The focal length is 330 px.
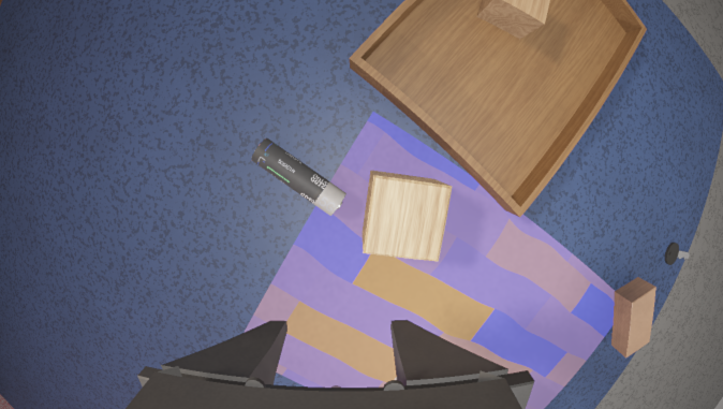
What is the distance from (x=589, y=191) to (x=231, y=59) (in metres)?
0.298

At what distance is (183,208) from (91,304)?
16.7 cm

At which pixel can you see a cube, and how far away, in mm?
(404, 216), 181 mm

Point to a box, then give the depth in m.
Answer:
(633, 316), 0.217 m

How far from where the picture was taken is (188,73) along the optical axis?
0.206 meters

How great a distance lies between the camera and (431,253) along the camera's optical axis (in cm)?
18.5

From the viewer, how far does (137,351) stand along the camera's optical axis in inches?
9.72

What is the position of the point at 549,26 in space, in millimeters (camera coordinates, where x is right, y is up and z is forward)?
(147, 139, 200)

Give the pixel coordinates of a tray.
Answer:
(502,72)

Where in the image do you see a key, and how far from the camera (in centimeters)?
(674, 253), 23.6 centimeters

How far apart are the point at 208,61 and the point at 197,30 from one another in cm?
2.9

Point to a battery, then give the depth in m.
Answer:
(298, 176), 0.202 m

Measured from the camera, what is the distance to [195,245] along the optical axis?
0.228m

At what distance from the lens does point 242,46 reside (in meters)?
0.204

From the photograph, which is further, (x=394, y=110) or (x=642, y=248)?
(x=642, y=248)

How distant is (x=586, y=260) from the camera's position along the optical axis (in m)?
0.237

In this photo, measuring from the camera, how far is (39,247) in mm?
227

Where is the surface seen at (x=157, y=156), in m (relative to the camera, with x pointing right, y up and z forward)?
(-0.157, 0.038, 0.216)

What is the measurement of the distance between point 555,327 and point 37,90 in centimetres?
55.7

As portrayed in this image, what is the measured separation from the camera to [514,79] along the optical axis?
0.208 metres

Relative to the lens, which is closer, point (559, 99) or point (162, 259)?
point (559, 99)

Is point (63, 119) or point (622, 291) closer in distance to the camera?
point (63, 119)
